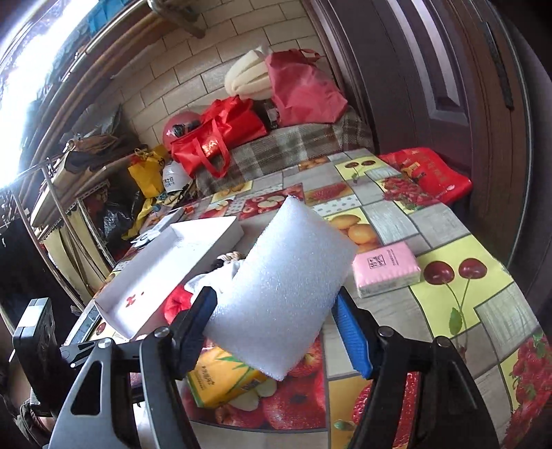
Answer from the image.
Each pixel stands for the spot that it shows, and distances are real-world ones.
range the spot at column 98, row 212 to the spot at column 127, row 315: 1062 millimetres
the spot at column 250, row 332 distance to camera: 91 millimetres
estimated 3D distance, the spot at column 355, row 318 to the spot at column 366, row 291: 139 millimetres
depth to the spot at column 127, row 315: 316 millimetres
